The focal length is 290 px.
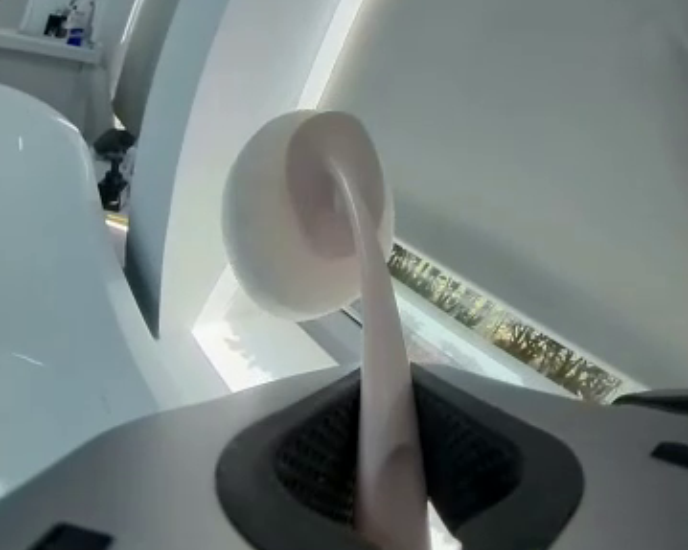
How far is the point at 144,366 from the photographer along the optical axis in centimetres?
31.4

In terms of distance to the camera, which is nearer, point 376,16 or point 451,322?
point 376,16

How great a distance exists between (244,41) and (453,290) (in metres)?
0.744

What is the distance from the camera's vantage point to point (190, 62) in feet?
0.969

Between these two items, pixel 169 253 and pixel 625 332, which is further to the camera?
pixel 169 253

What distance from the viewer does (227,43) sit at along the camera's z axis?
27.4 centimetres

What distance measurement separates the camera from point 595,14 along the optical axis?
15.5cm

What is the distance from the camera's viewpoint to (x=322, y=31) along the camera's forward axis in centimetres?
33.7

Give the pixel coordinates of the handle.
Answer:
[386, 424]

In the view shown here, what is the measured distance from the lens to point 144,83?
0.963m

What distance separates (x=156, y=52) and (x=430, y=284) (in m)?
1.379

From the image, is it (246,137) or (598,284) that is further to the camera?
(246,137)

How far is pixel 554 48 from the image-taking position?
0.637 feet

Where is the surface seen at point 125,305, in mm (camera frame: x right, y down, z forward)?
(-295, 50, 360)

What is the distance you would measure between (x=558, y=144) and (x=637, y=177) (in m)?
0.086

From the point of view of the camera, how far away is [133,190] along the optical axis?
47.1cm

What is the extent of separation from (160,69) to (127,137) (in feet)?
2.915

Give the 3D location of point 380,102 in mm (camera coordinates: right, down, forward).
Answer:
(42, -222, 330)
